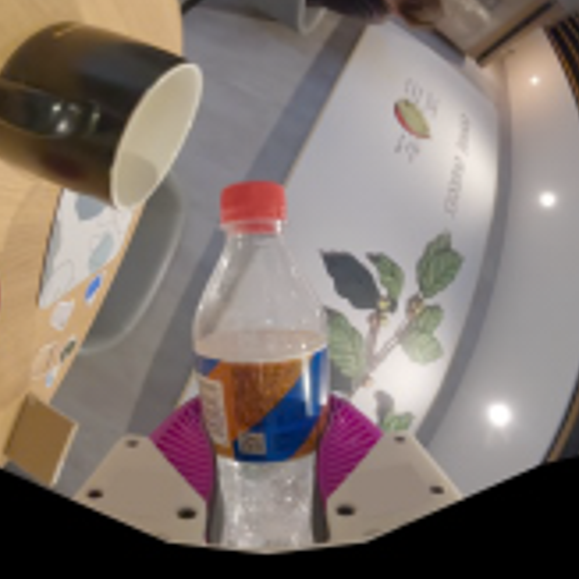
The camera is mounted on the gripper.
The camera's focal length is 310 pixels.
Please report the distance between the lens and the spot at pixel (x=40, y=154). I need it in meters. 0.103
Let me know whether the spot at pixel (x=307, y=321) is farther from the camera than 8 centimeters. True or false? True.
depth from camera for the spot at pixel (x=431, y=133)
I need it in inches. 57.4
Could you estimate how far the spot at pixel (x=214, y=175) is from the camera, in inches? 49.2
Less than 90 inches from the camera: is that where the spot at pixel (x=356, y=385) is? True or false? True.
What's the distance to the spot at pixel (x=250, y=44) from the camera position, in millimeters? 1276
